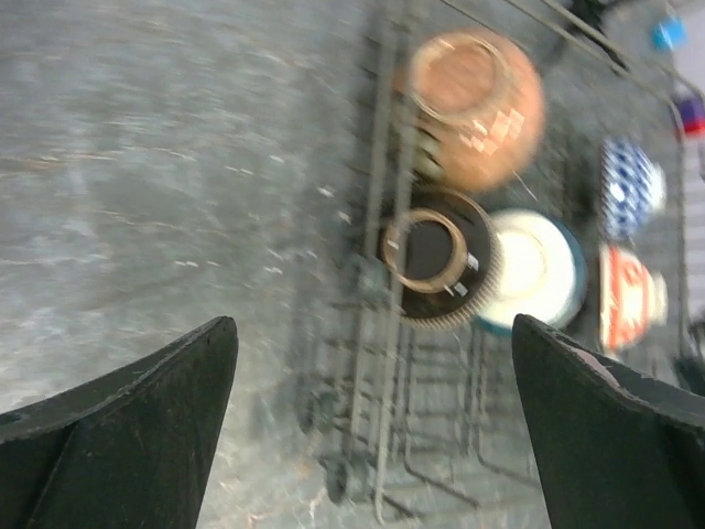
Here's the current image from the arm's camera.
Depth reading at the rack seen at (x=380, y=364) in centimeters?
=> 39.9 cm
Give me the depth of the spot at pixel (x=133, y=354). (Unit: centimeters)
=> 30.7 cm
Not the pixel distance, the real one: how far is the spot at pixel (x=110, y=238) from the spot at pixel (x=63, y=399) in centimeters?
=> 24.0 cm
Compute the depth of the spot at pixel (x=607, y=312) in camera coordinates. (Unit: centimeters)
=> 44.0 cm
